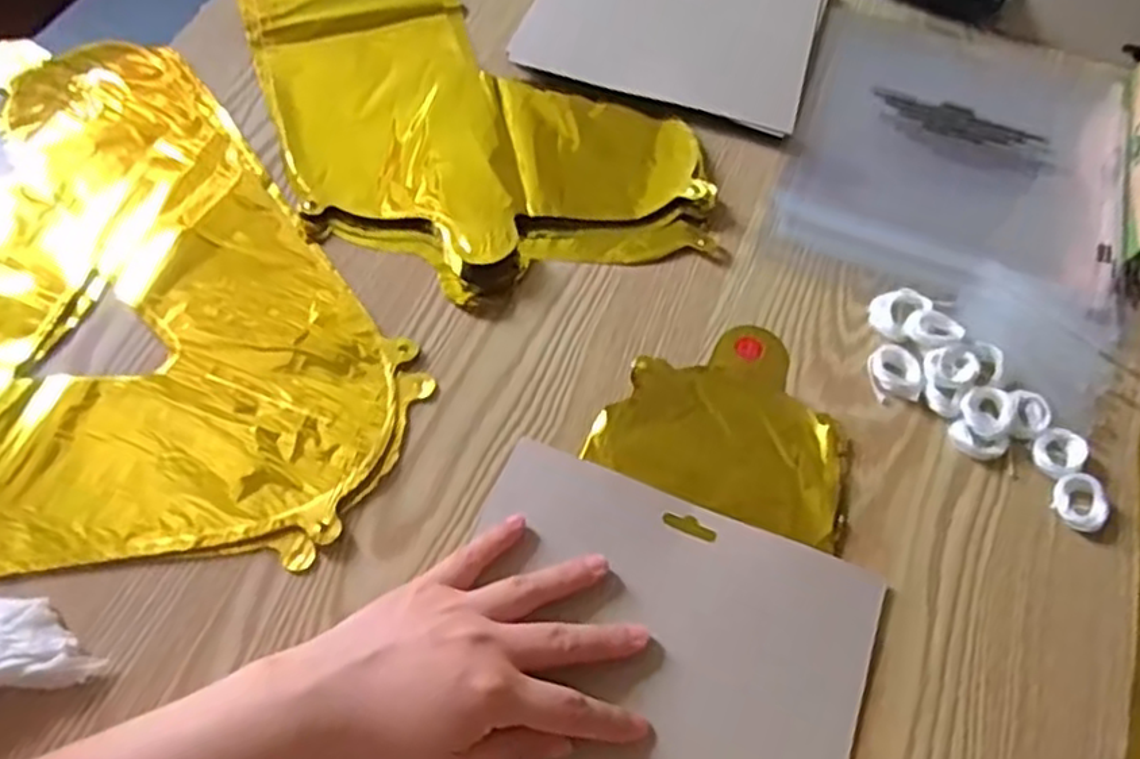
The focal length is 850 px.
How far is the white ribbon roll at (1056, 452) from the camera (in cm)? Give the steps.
Edges: (1030, 452), (1090, 452)
Real size ≈ 3.1 cm
Size in pixels = 1090 − 1030 = 60 px
Distance = focal length × real size / size in pixels = 850 × 3.1 / 60 = 43.9 cm
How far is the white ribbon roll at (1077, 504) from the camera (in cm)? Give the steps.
Edges: (1082, 472), (1082, 534)
Real size ≈ 3.1 cm
Size in pixels = 534 − 472 = 62 px
Distance = focal length × real size / size in pixels = 850 × 3.1 / 62 = 42.5 cm
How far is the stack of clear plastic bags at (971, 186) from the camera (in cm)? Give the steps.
Edges: (789, 140), (1121, 228)
Real size ≈ 22.5 cm
Size in pixels = √((1121 − 789)² + (228 − 140)²) = 343 px
Distance = focal length × real size / size in pixels = 850 × 22.5 / 343 = 55.8 cm
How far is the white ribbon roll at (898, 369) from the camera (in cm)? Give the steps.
Edges: (895, 343), (895, 399)
Real size ≈ 3.0 cm
Size in pixels = 399 − 343 = 56 px
Distance = focal length × real size / size in pixels = 850 × 3.0 / 56 = 45.5 cm
